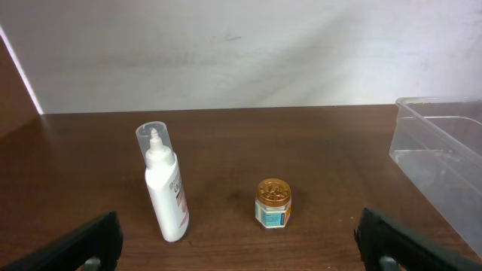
**Question:** If the bottle seen at (163, 176) were knocked straight sideways toward the closer of the photo's left and right edges, which edge would it head for, left or right?
[A] right
[B] left
**Answer:** B

**Question:** If a robot sorting these two by position mixed up its rule and ordered them right-to-left instead of left-to-right, which comes first, the jar seen at (273, 195) or the bottle seen at (163, 176)?
[A] the jar
[B] the bottle
**Answer:** A

